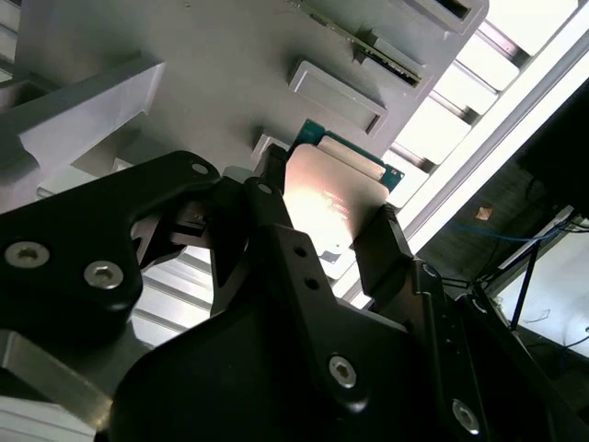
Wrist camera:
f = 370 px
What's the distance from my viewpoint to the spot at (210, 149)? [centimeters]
Approximately 23.3 centimeters.
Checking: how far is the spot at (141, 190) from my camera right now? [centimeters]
9.0 centimeters or so.
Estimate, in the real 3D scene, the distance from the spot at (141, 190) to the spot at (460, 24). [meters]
Around 0.167 meters.
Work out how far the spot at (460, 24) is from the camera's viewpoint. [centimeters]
About 17.2 centimeters from the camera.
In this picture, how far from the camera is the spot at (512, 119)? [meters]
Maybe 0.227 meters.
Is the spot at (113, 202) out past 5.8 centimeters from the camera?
Yep.
